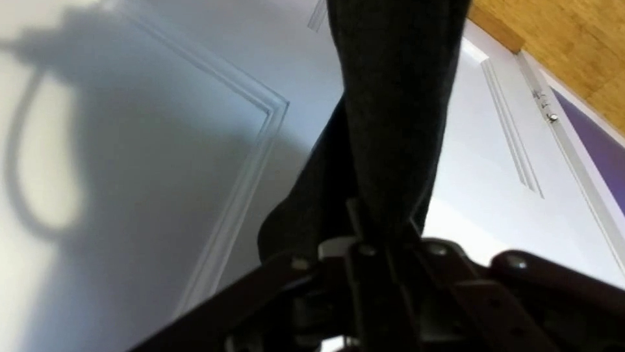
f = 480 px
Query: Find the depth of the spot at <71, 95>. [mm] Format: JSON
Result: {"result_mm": 307}
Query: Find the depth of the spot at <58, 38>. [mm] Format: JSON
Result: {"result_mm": 334}
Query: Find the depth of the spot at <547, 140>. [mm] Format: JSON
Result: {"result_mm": 886}
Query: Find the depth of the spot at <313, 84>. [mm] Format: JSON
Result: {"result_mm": 483}
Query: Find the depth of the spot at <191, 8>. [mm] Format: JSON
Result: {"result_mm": 442}
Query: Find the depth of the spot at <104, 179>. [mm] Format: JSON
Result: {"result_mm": 278}
